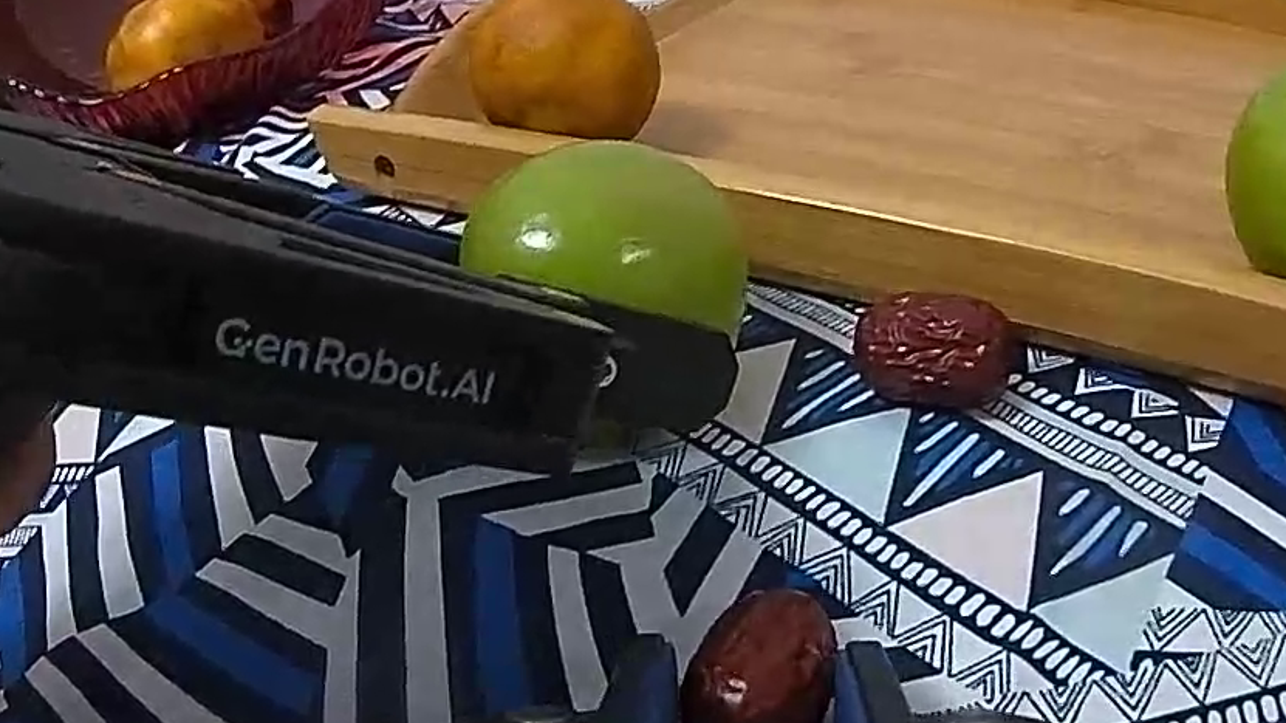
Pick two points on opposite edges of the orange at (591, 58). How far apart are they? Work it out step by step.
Real size ≈ 5.0 cm
Endpoints: (468, 41), (660, 69)
Apparent size = √((660 - 468)² + (69 - 41)²) = 194 px
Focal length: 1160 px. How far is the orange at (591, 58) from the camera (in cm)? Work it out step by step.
Depth = focal length · real size / apparent size = 1160 · 5.0 / 194 = 29.9 cm
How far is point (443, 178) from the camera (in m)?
0.30
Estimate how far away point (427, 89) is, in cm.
32.1
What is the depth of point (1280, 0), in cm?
39.0
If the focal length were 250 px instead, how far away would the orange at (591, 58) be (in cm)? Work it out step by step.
Depth = focal length · real size / apparent size = 250 · 5.0 / 194 = 6.4 cm
